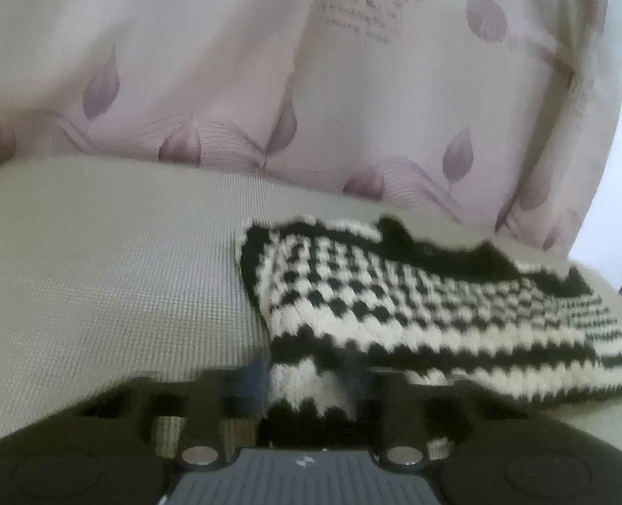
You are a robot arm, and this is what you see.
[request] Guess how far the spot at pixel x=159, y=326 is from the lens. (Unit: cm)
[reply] about 18.5 centimeters
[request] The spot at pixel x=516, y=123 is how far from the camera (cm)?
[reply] about 47.0 centimeters
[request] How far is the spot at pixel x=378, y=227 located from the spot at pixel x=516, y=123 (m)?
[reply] about 0.332 meters
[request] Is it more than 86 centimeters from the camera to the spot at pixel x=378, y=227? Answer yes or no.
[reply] no
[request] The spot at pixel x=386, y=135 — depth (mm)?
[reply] about 452 millimeters
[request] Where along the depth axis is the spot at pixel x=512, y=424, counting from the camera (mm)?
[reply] about 61 millimeters
